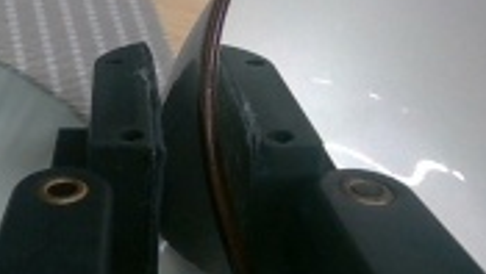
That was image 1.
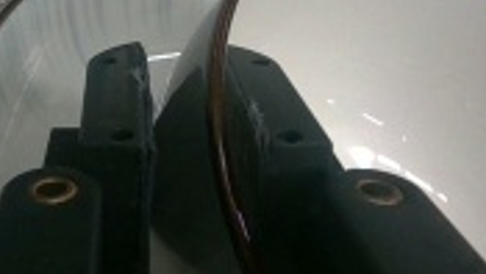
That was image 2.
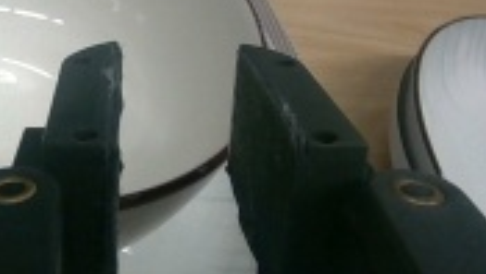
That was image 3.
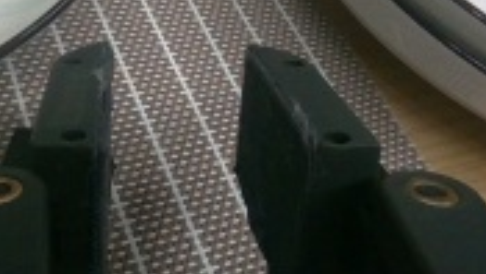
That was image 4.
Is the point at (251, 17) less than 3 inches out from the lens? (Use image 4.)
No
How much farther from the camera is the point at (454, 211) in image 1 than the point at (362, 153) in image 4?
5.1 inches
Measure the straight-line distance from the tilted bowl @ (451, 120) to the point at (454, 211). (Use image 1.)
1.1 inches
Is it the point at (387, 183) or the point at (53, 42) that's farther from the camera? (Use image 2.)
The point at (53, 42)
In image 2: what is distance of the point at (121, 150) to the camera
3.0 inches
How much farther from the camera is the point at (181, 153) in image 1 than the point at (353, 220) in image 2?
1.0 inches
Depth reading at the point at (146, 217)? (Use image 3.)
4.2 inches
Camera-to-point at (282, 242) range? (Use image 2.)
3.1 inches
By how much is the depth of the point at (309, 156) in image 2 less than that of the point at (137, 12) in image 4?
2.8 inches
